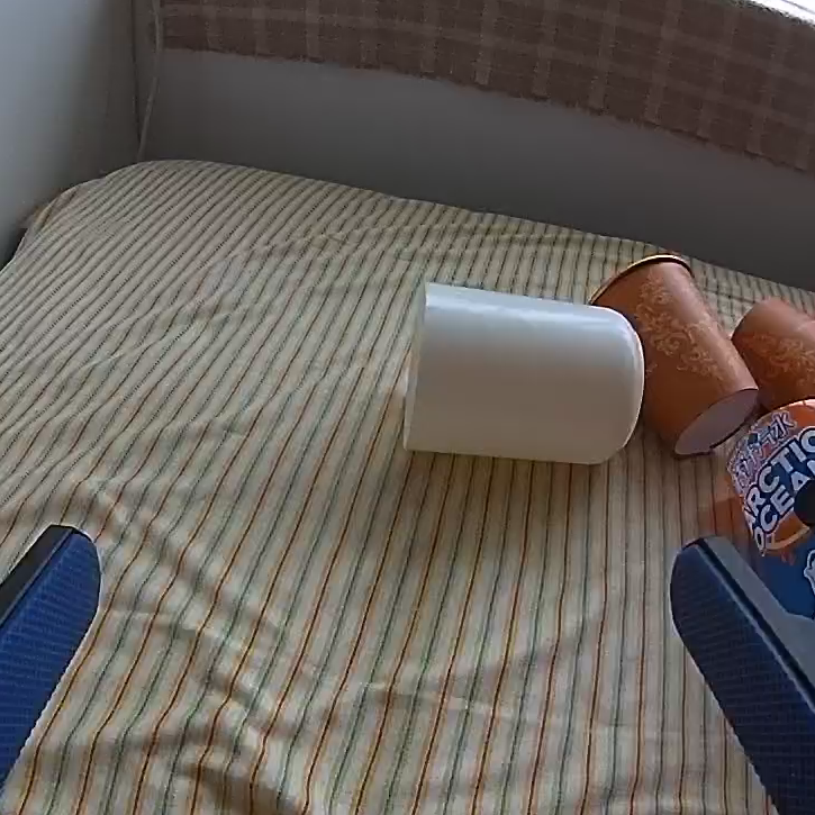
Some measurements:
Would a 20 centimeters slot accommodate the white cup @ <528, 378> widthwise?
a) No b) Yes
b) Yes
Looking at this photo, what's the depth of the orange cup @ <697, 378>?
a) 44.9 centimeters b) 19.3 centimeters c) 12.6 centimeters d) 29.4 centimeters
d) 29.4 centimeters
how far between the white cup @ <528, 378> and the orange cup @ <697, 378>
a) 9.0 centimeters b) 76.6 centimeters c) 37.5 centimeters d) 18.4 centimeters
a) 9.0 centimeters
